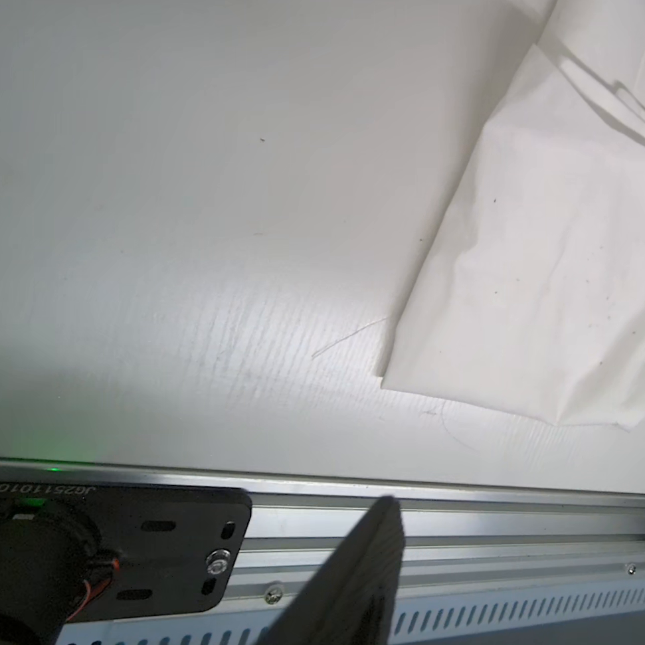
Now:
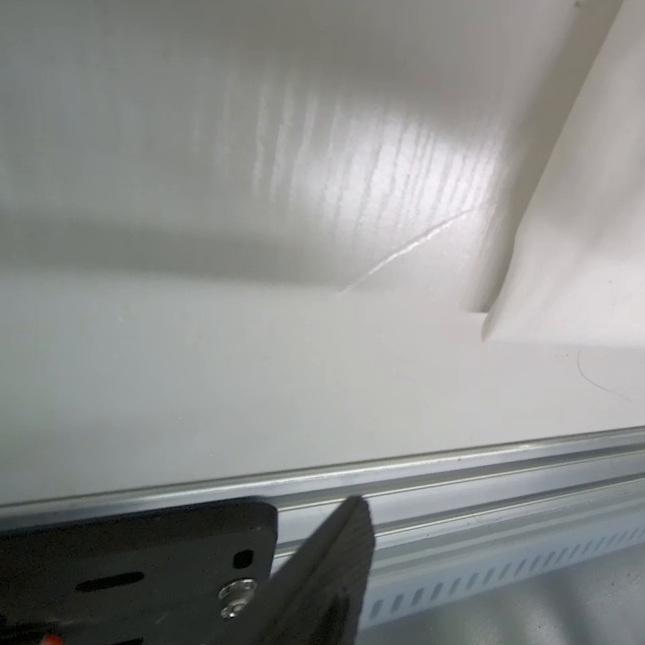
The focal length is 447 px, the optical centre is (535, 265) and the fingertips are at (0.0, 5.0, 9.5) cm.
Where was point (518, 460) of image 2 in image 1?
[417, 497]
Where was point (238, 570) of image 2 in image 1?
[222, 540]
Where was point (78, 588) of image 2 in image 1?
[141, 526]
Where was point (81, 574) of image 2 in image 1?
[145, 514]
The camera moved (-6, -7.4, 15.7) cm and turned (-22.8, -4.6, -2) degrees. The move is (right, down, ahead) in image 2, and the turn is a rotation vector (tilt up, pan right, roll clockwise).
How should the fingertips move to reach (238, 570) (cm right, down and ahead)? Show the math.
Same point in image 1: (222, 540)
Lens distortion: small
With the camera's turn undone = (222, 540) rotated by (22.8, 4.6, 2) degrees = (304, 319)
Disparity in y = 319 - 570 = -251 px
Pixels from centre = 319 - 265 = 54 px
Depth = (focal length * move down - pixels from centre * move ahead) / disparity = (447 * (-7.4) - 54 * 15.7) / (-251) = (-3307.8 - 847.8) / (-251) = -4155.6 / (-251) = 16.6 cm
Right of the camera: about -11.1 cm
Down from the camera: about 10.6 cm
Offset = (right, down, depth) - fingertips = (-11.1, 10.6, 16.6) - (0.0, 5.0, 9.5) = (-11.1, 5.6, 7.1) cm
If I closed now, would that point be between the fingertips? no
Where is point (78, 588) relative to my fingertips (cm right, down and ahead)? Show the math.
Same point in image 1: (141, 526)
Lens distortion: small
With the camera's turn undone = (141, 526) rotated by (22.8, 4.6, 2) degrees = (238, 305)
Disparity in y = 305 - 588 = -283 px
Pixels from centre = 305 - 265 = 40 px
Depth = (focal length * move down - pixels from centre * move ahead) / disparity = (447 * (-7.4) - 40 * 15.7) / (-283) = (-3307.8 - 628) / (-283) = -3935.8 / (-283) = 13.9 cm
Right of the camera: about -14.2 cm
Down from the camera: about 9.5 cm
Offset = (right, down, depth) - fingertips = (-14.2, 9.5, 13.9) - (0.0, 5.0, 9.5) = (-14.2, 4.5, 4.4) cm
If I closed now, would that point be between the fingertips? no
